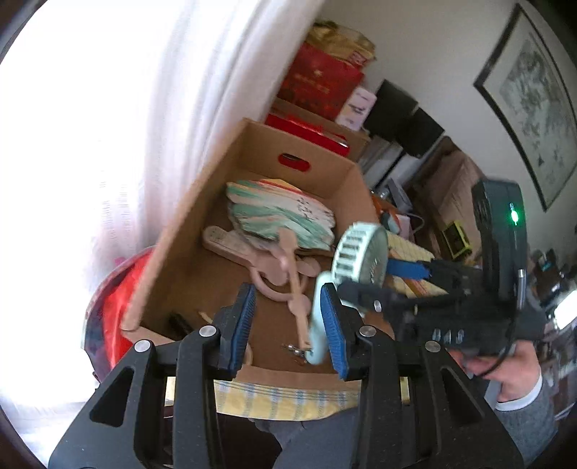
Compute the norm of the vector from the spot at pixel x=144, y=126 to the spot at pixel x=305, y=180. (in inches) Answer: approx. 12.8 in
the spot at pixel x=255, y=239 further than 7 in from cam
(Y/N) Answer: Y
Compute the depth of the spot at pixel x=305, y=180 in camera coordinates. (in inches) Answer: approx. 17.9 in
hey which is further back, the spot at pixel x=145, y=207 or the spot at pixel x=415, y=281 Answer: the spot at pixel x=415, y=281
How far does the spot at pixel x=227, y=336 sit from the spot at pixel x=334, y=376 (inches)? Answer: approx. 4.5 in
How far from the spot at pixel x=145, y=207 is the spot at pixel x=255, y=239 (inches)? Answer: approx. 8.9 in
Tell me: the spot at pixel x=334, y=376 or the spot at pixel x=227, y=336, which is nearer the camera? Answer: the spot at pixel x=227, y=336
